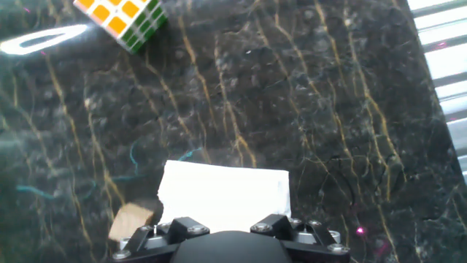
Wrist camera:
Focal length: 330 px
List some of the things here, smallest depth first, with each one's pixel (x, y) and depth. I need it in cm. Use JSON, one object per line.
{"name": "rubik's cube", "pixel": [131, 23], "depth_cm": 30.0}
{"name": "brown cardboard piece", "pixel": [130, 217], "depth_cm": 32.1}

